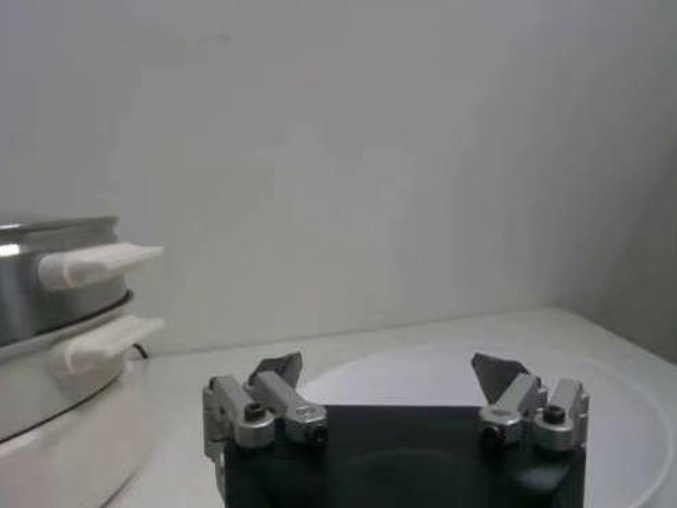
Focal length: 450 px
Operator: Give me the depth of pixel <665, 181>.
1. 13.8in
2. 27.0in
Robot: 2
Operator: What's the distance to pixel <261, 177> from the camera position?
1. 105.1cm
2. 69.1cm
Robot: 2
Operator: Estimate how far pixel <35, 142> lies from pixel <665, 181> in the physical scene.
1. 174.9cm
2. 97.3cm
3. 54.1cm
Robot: 2
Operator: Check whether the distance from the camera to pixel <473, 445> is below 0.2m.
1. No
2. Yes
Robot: 2
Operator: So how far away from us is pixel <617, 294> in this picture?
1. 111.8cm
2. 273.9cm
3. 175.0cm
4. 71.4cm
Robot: 4
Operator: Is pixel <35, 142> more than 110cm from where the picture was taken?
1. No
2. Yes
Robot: 1
